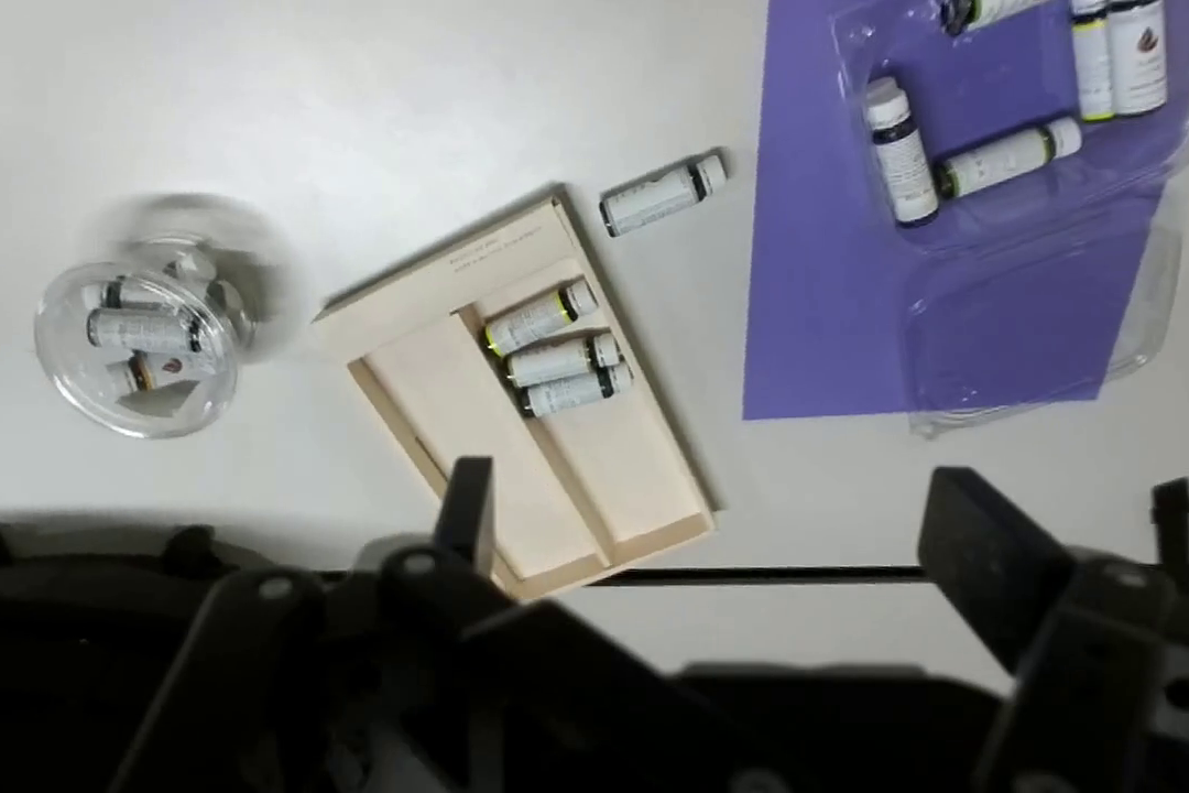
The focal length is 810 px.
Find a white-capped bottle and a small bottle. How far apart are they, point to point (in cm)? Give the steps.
White-capped bottle: at (551, 312), depth: about 52.9 cm
Small bottle: at (633, 207), depth: about 49.7 cm
Difference in the image plane: about 7.9 cm
Depth difference = 52.9 - 49.7 = 3.2 cm
Straight-line distance = sqrt(difference in the image plane^2 + depth difference^2) = sqrt(7.9^2 + 3.2^2) = 8.5 cm
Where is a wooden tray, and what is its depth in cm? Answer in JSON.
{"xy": [599, 499], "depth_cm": 63.5}
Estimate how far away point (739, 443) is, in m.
0.61
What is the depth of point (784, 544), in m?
0.66
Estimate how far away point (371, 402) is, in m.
0.57
